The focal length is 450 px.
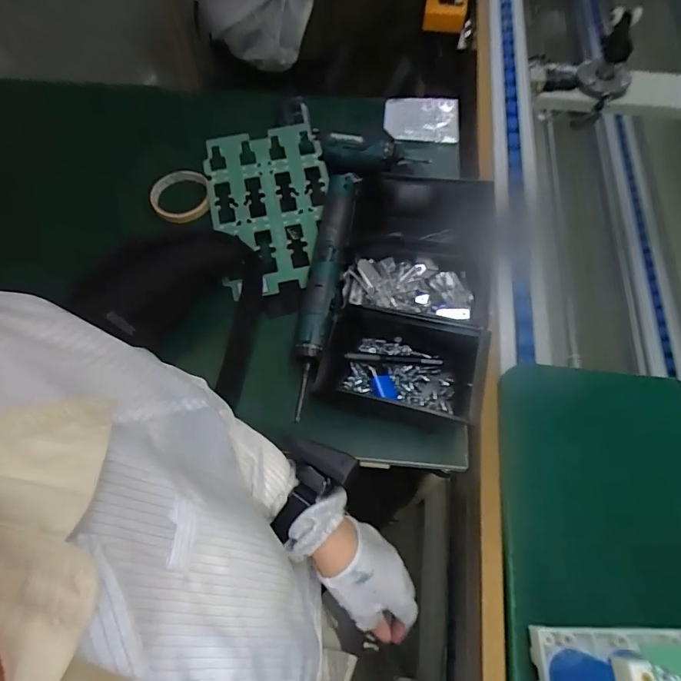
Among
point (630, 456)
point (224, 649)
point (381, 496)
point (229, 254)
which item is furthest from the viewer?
point (381, 496)

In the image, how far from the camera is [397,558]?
18.02 inches

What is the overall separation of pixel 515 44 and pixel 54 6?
35.88 inches

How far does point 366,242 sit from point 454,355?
17.7 cm

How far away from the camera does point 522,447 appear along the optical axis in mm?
463

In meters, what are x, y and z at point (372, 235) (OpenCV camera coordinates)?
(0.040, -0.131, 0.562)

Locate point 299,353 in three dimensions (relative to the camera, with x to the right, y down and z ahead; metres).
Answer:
(-0.047, 0.015, 0.518)

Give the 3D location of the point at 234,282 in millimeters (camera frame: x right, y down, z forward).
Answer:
(-138, -76, 585)

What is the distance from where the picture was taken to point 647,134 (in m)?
0.97

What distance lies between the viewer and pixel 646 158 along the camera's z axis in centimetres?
102.7

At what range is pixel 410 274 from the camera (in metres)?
0.56

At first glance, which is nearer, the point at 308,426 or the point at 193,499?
the point at 193,499

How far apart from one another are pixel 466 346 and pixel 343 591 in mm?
289

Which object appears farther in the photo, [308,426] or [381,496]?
[381,496]

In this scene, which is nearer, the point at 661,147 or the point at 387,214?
the point at 387,214

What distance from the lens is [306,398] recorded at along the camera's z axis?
504mm

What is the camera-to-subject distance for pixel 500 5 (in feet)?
2.62

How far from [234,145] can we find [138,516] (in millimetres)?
545

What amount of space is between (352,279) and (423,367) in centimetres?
13.9

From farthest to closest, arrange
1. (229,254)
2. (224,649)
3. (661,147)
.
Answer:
(661,147) > (229,254) > (224,649)

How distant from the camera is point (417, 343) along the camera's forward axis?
1.753 feet

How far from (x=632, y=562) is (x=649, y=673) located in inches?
8.59

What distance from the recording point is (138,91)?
807 mm
